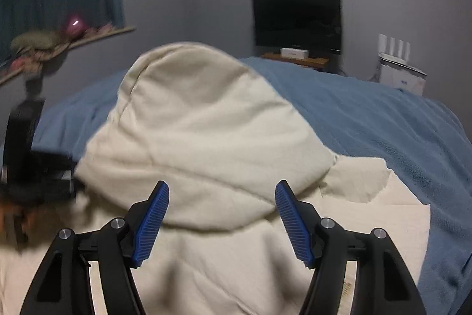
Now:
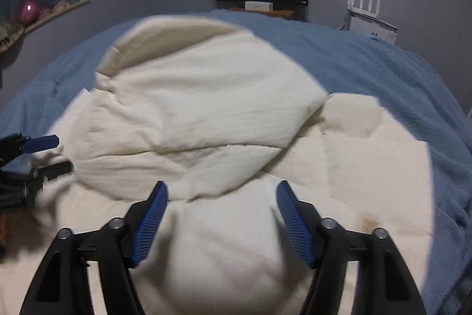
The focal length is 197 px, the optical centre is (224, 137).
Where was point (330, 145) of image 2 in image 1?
[326, 208]
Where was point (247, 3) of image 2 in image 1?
[283, 50]
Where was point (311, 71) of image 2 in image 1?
[328, 130]
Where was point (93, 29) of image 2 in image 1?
[135, 57]
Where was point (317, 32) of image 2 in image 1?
[344, 86]
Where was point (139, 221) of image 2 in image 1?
on the gripper
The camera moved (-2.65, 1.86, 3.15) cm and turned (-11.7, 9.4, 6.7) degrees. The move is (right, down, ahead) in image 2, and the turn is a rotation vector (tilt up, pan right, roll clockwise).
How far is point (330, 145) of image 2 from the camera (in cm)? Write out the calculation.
Same point in image 1: (326, 208)
Lens distortion: too large to triangulate
Estimated depth ≈ 20.0 cm
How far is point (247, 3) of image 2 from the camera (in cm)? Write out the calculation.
Same point in image 1: (283, 50)
Lens distortion: too large to triangulate
Estimated depth ≈ 111.6 cm
